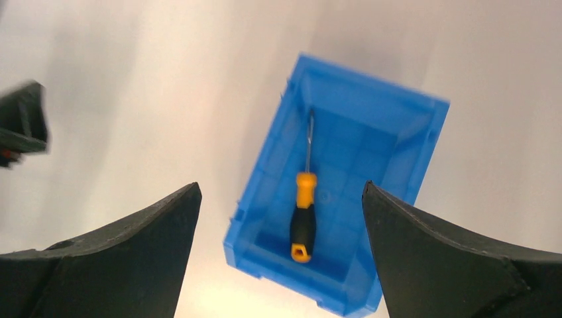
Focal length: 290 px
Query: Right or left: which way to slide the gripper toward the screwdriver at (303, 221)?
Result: Right
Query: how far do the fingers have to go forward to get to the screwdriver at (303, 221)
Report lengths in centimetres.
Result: Approximately 7.5 centimetres
